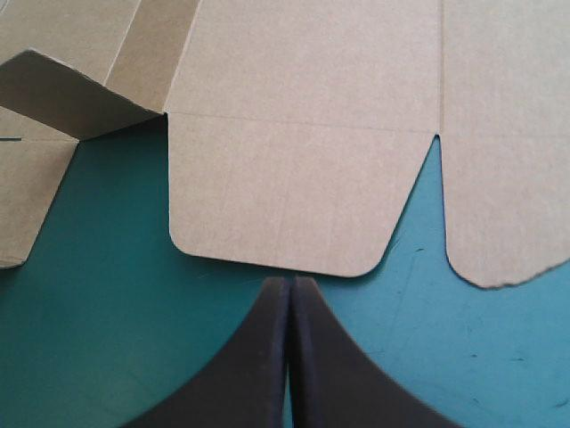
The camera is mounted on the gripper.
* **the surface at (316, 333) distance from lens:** 89 mm
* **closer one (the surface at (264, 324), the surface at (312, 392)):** the surface at (312, 392)
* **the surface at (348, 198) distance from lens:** 262 mm
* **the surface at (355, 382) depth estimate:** 72 mm
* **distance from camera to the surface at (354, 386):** 71 mm
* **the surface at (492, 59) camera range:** 282 mm
